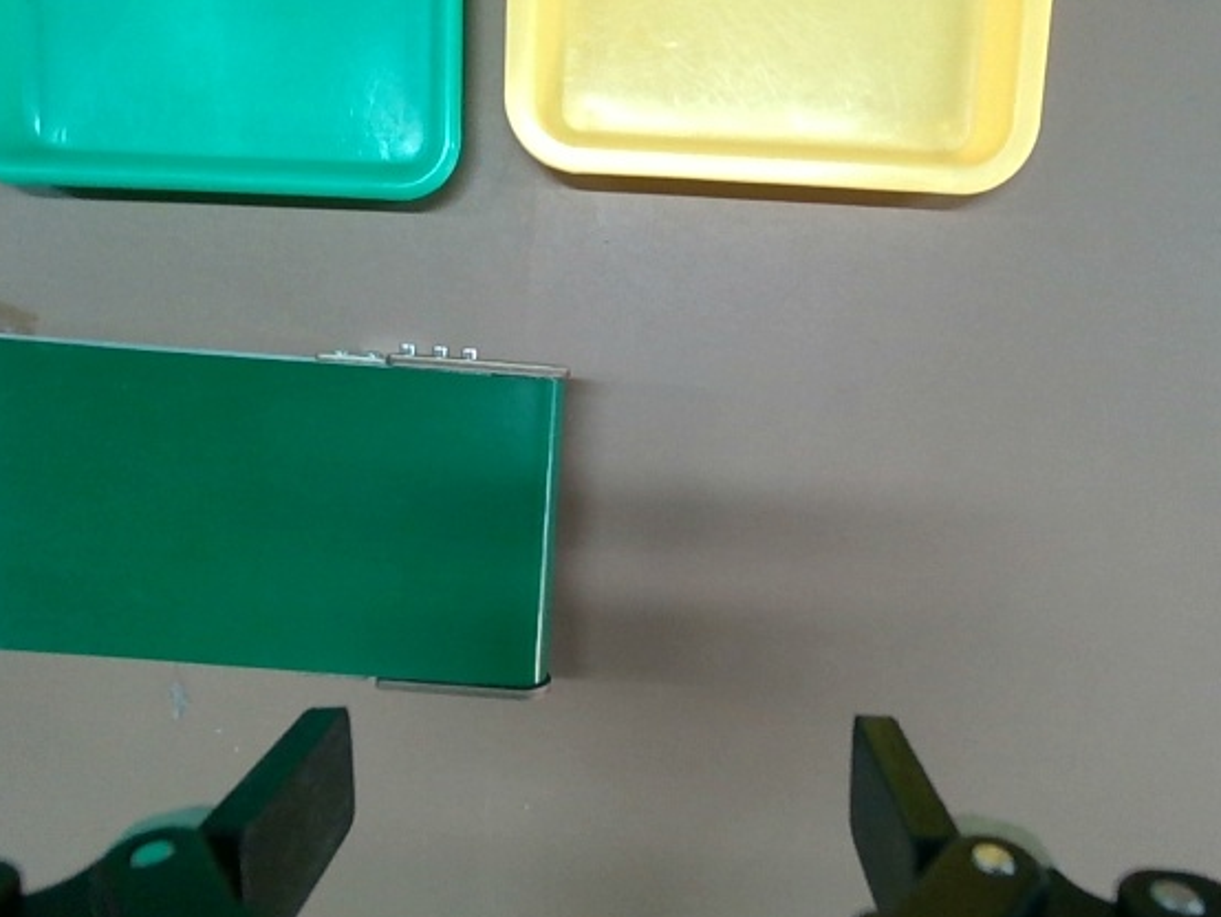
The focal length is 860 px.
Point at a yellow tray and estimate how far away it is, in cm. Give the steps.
Position in the image: (785, 36)
Opposite edges: (505, 45), (1047, 45)
Apparent size = 1047 - 505 = 542 px
True size ≈ 26.6 cm
Depth = focal length * true size / apparent size = 860 * 26.6 / 542 = 42.2 cm
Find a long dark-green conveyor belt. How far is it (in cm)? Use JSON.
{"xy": [245, 501], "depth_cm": 39.5}
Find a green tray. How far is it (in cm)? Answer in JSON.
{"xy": [210, 36], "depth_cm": 43.7}
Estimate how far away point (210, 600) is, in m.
0.400
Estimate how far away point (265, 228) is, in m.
0.449
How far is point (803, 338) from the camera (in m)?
0.458
